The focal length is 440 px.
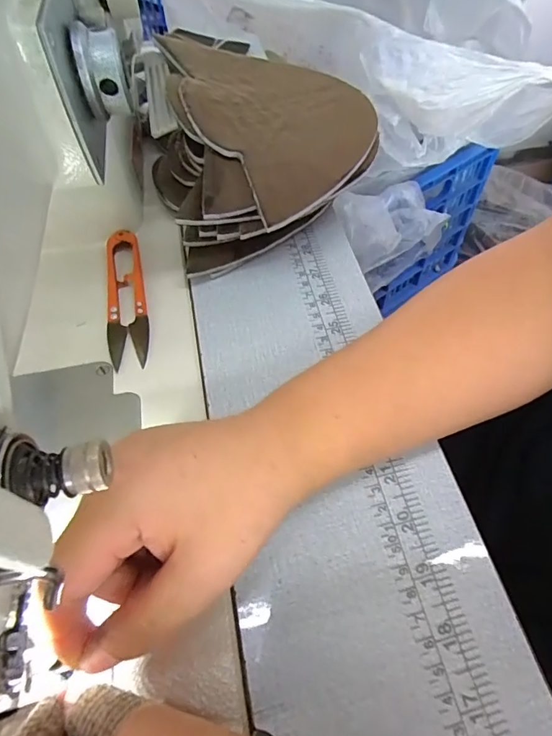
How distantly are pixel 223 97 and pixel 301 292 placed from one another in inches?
6.43

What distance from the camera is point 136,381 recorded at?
27.3 centimetres

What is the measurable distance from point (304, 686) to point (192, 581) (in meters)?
0.074

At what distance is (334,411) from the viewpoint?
200mm

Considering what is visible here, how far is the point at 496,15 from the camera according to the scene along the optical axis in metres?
0.624

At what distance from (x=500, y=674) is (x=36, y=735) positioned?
18.1 centimetres

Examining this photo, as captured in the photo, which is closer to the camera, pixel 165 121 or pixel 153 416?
pixel 153 416

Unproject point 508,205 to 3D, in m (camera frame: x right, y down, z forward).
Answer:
(0.638, -0.446, 1.131)

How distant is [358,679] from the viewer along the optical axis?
19.4 centimetres

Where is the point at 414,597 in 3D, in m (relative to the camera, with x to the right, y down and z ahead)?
(0.065, 0.108, 0.208)

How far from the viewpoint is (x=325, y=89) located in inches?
13.65

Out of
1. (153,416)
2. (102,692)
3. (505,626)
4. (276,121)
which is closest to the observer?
(102,692)

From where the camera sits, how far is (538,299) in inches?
8.48

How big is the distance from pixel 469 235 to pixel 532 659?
107.2 cm

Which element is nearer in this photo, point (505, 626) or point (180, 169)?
point (505, 626)

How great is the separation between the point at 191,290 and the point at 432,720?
268 mm

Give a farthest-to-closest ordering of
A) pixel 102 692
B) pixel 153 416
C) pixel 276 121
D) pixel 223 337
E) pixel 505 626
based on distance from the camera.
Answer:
pixel 276 121
pixel 223 337
pixel 153 416
pixel 505 626
pixel 102 692

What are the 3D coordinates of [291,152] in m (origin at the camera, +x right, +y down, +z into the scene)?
(0.011, -0.153, 0.299)

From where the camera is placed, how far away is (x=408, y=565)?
215 mm

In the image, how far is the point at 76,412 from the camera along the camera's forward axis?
0.398 metres

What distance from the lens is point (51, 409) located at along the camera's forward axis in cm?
39.0

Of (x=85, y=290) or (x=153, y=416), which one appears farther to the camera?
(x=85, y=290)

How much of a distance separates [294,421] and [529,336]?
127 millimetres
